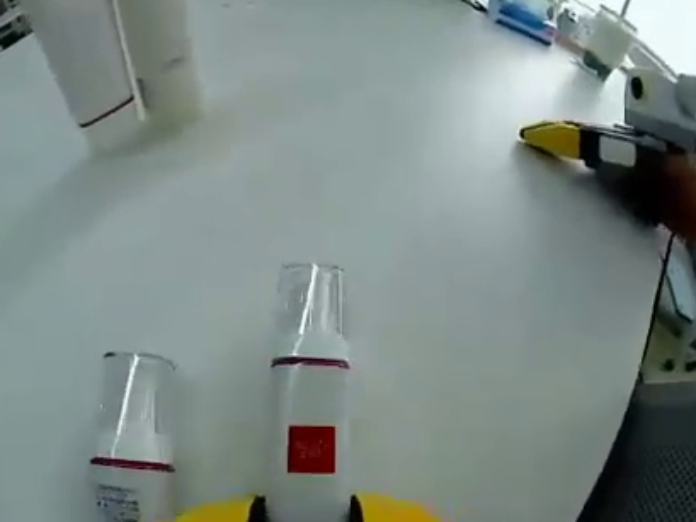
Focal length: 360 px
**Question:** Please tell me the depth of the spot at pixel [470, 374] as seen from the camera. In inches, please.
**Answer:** 5.9 in.

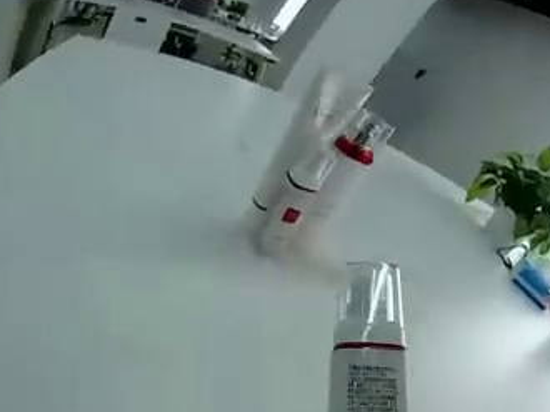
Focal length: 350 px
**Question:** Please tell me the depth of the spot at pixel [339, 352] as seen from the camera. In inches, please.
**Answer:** 4.1 in.

